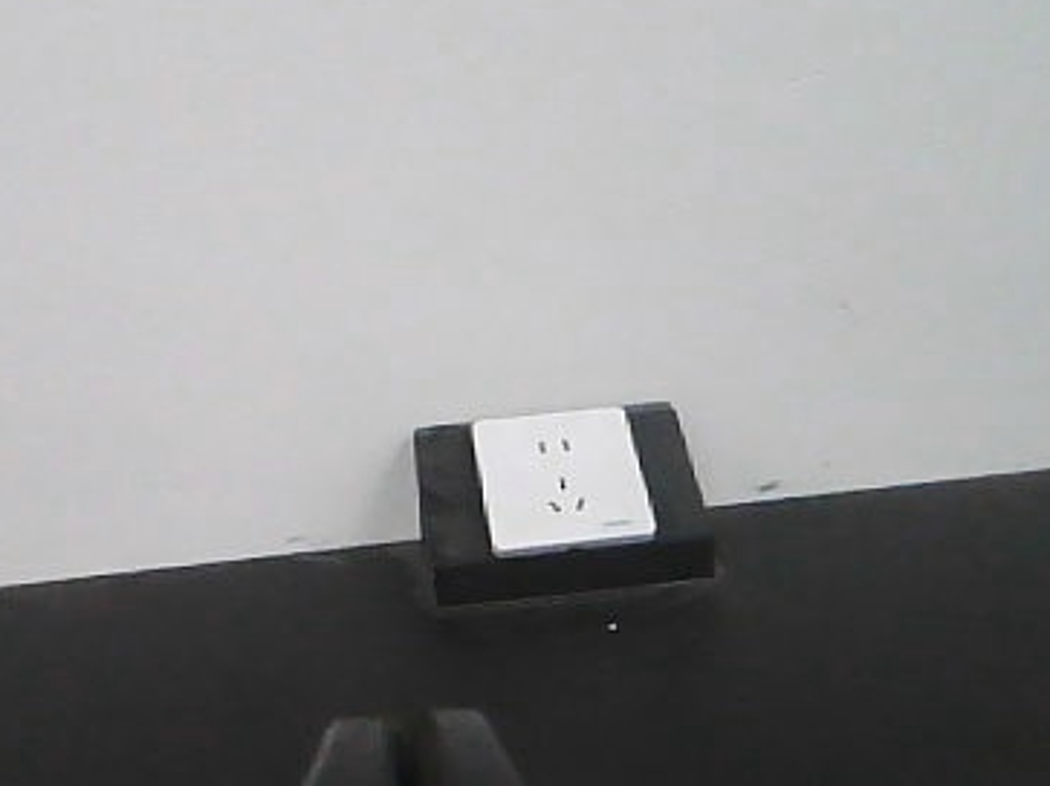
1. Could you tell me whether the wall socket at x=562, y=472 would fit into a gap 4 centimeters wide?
no
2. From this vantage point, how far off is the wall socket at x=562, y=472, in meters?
Depth: 0.766 meters.
